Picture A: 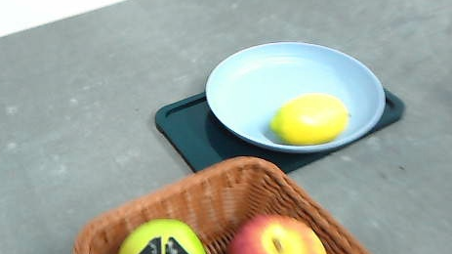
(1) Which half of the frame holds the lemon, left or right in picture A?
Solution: right
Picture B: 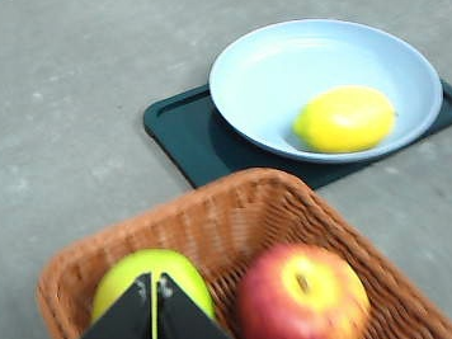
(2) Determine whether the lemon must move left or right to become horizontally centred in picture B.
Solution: left
